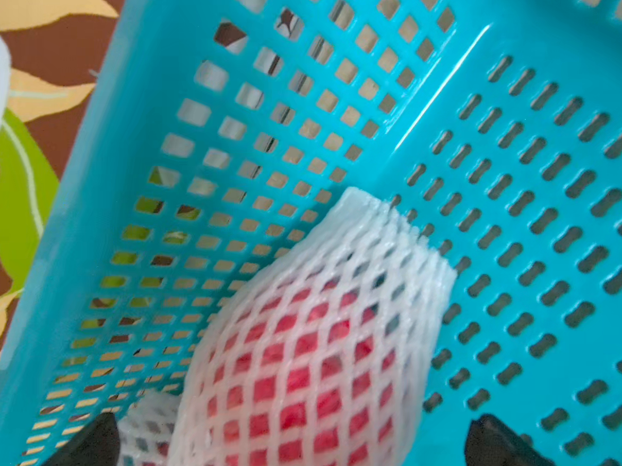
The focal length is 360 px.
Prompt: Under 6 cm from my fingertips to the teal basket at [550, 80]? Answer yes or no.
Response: no

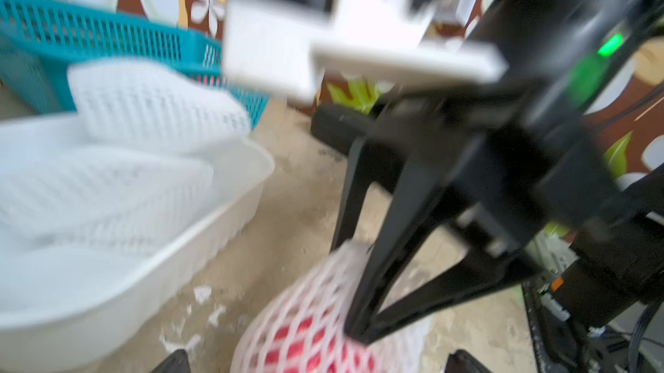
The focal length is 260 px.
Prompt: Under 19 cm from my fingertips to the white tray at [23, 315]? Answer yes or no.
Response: yes

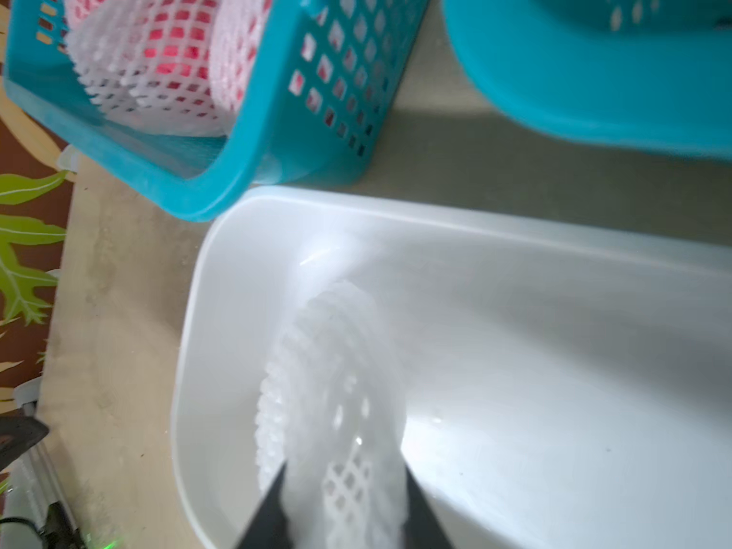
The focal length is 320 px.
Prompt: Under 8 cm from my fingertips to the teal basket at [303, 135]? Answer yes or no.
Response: no

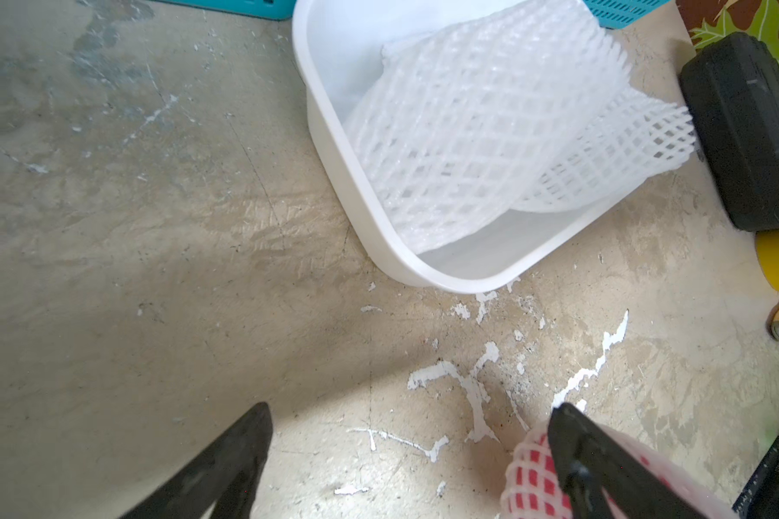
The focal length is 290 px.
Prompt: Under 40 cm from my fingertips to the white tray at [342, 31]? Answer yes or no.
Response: yes

